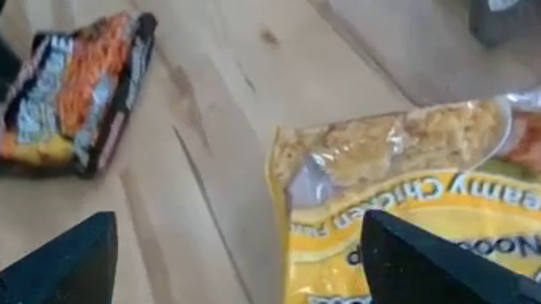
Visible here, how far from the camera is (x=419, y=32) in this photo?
31.0 centimetres

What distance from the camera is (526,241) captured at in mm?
196

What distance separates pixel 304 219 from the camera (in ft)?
0.730

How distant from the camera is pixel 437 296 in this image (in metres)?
0.083

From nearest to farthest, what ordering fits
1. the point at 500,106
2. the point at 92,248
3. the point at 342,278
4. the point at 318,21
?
the point at 92,248 → the point at 342,278 → the point at 500,106 → the point at 318,21

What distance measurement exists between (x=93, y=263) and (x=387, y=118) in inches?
6.98

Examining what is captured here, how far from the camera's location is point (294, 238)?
0.717ft

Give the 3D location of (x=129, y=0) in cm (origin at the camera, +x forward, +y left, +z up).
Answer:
(43.3, 12.2, 13.1)

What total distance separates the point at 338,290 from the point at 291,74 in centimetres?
15.7

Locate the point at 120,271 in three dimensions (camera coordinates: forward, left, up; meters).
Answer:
(0.272, 0.082, -0.065)

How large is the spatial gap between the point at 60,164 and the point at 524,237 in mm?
249

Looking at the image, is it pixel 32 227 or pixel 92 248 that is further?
pixel 32 227

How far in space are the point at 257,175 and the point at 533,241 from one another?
5.36 inches

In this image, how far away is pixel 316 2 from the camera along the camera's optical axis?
14.00 inches

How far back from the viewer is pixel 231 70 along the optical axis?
0.340 m

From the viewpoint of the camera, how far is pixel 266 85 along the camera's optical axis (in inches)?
12.70

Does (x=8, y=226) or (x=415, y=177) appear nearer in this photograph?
(x=415, y=177)

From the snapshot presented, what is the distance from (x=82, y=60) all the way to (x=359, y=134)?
0.204m

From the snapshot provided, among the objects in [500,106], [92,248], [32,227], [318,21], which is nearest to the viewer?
[92,248]

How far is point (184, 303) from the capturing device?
0.251 meters

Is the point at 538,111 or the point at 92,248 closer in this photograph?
the point at 92,248

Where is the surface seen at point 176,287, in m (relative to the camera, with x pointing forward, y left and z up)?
(0.257, 0.048, -0.069)

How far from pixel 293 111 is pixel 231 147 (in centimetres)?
4.1
